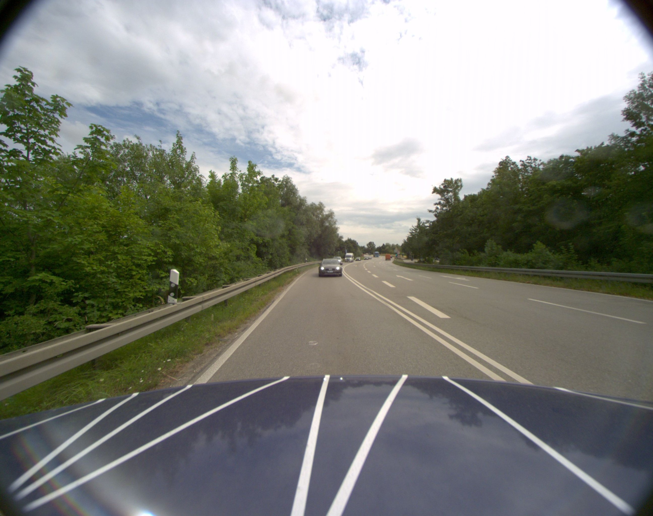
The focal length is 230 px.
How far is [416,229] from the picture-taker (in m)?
46.4

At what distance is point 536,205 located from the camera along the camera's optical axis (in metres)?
20.4

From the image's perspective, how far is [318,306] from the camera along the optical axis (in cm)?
777

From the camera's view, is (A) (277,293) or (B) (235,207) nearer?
(A) (277,293)

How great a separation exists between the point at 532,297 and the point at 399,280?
7.64 m

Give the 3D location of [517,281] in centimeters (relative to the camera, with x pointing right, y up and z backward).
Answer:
(1133, -126, -1373)

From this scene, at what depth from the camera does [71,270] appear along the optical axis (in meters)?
4.51

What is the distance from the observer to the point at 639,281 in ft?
27.1

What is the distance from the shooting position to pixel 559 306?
7099 millimetres

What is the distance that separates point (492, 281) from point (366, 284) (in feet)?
27.4

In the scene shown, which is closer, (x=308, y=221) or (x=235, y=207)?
(x=235, y=207)

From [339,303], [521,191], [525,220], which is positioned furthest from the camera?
[521,191]

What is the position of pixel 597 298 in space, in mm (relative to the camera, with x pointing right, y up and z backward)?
(9733, -1381, -8264)

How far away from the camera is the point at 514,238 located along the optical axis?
74.9 ft

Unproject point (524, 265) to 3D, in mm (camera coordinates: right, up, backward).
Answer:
(13363, -320, -15558)

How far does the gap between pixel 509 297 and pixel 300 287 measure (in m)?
9.43

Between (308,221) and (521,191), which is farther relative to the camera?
(308,221)

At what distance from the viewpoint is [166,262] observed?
6.70m

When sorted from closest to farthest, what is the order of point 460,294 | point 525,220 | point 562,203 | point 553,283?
point 460,294, point 553,283, point 562,203, point 525,220

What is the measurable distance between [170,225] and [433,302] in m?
8.57

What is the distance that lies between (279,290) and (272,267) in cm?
933

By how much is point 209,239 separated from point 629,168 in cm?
2475

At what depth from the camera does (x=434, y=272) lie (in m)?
24.6
